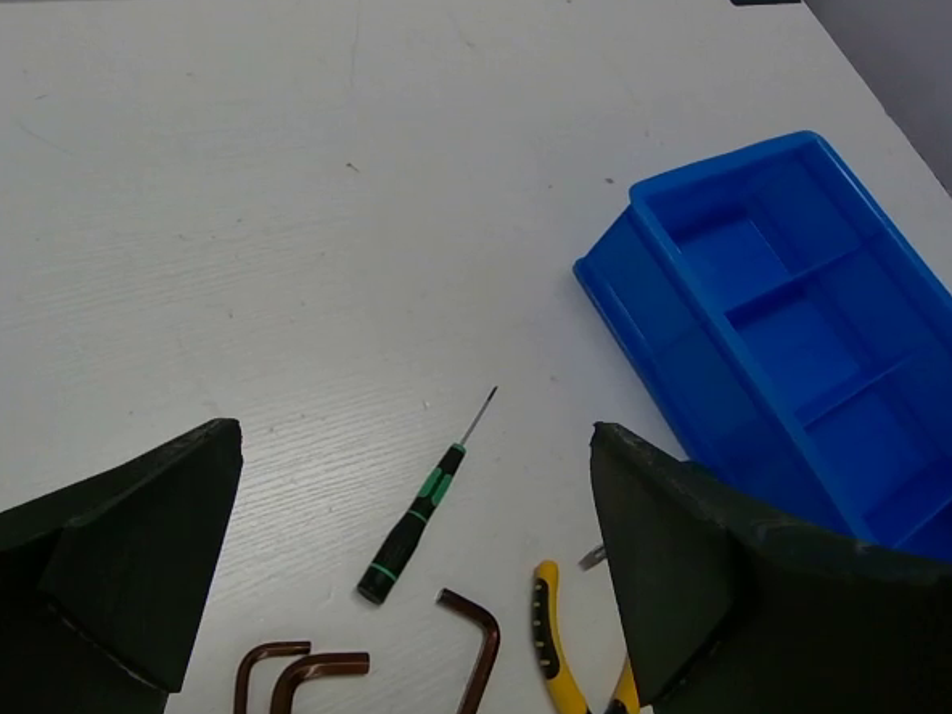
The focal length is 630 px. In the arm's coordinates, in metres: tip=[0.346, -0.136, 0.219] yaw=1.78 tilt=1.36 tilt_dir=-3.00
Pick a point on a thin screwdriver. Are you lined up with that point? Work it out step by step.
Thin screwdriver: at (399, 547)
Going straight down, the gripper lands at: (311, 567)
Gap right in the image ≈ 0.043 m
Gap up in the image ≈ 0.010 m
Image right, in the arm's axes = (cos(yaw), sin(yaw)) = (cos(1.78), sin(1.78)) = (-0.208, 0.978)
Image up, in the arm's axes = (-sin(yaw), cos(yaw)) = (-0.978, -0.208)
Move = gap right × image right + gap up × image up = 0.043 × (-0.208, 0.978) + 0.010 × (-0.978, -0.208) = (-0.019, 0.040) m
Target = tip + move = (0.346, -0.136) + (-0.019, 0.040) = (0.327, -0.096) m
Distance to move = √((-0.019)² + 0.040²) = 0.044 m
Lined up (within 0.02 m)? 0.044 ≥ 0.02, so no
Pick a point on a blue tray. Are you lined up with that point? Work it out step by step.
Blue tray: at (788, 333)
Going straight down, the gripper lands at: (311, 567)
Gap right in the image ≈ 0.342 m
Gap up in the image ≈ 0.186 m
Image right, in the arm's axes = (cos(yaw), sin(yaw)) = (cos(1.78), sin(1.78)) = (-0.208, 0.978)
Image up, in the arm's axes = (-sin(yaw), cos(yaw)) = (-0.978, -0.208)
Move = gap right × image right + gap up × image up = 0.342 × (-0.208, 0.978) + 0.186 × (-0.978, -0.208) = (-0.253, 0.296) m
Target = tip + move = (0.346, -0.136) + (-0.253, 0.296) = (0.093, 0.160) m
Distance to move = √((-0.253)² + 0.296²) = 0.389 m
Lined up (within 0.02 m)? 0.389 ≥ 0.02, so no
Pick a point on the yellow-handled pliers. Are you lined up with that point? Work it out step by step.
Yellow-handled pliers: at (624, 708)
Going straight down, the gripper lands at: (311, 567)
Gap right in the image ≈ 0.171 m
Gap up in the image ≈ -0.066 m
Image right, in the arm's axes = (cos(yaw), sin(yaw)) = (cos(1.78), sin(1.78)) = (-0.208, 0.978)
Image up, in the arm's axes = (-sin(yaw), cos(yaw)) = (-0.978, -0.208)
Move = gap right × image right + gap up × image up = 0.171 × (-0.208, 0.978) + (-0.066) × (-0.978, -0.208) = (0.029, 0.181) m
Target = tip + move = (0.346, -0.136) + (0.029, 0.181) = (0.375, 0.045) m
Distance to move = √(0.029² + 0.181²) = 0.183 m
Lined up (within 0.02 m)? 0.183 ≥ 0.02, so no
